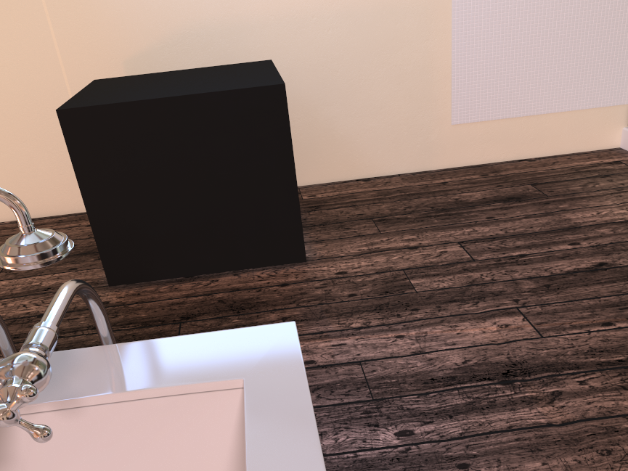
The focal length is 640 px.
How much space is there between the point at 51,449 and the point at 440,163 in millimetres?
3298

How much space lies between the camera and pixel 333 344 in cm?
218

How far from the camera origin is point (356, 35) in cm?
355

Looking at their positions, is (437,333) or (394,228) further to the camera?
(394,228)

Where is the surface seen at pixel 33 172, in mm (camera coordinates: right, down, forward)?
(-1591, -358, 3612)

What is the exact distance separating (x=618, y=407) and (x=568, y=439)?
206mm

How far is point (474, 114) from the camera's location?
12.5 ft

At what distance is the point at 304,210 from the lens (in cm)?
344

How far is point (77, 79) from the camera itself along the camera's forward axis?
3.44 meters

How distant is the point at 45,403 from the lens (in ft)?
2.84

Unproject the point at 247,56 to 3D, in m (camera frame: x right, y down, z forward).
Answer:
(-0.36, -0.96, 3.51)

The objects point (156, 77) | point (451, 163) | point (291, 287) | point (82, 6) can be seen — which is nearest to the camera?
point (291, 287)

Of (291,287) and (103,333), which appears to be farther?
(291,287)

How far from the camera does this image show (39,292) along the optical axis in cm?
276

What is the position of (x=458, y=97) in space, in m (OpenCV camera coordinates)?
(0.82, -0.78, 3.74)

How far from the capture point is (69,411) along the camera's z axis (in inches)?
34.4

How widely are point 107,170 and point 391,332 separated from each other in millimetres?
1281

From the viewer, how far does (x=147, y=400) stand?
2.89ft

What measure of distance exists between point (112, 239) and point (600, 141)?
2932mm

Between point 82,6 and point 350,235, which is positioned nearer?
point 350,235

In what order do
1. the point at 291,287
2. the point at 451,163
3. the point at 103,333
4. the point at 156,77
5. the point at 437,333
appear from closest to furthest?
the point at 103,333 < the point at 437,333 < the point at 291,287 < the point at 156,77 < the point at 451,163

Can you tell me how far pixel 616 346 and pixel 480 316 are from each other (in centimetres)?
44

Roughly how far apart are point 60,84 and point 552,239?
260cm
